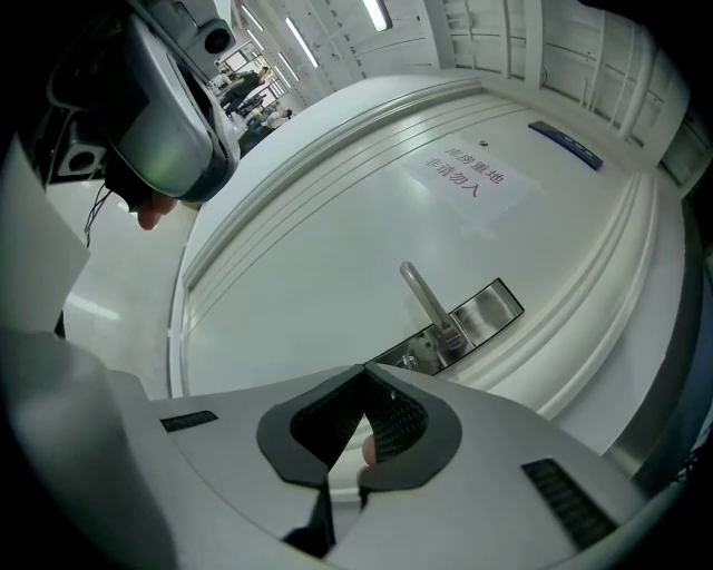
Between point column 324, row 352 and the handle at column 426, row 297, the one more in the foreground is the handle at column 426, row 297.
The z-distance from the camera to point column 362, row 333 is 11.3 in.
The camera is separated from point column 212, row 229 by 26.8 in.
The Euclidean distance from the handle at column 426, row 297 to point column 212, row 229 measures 39.9 in.
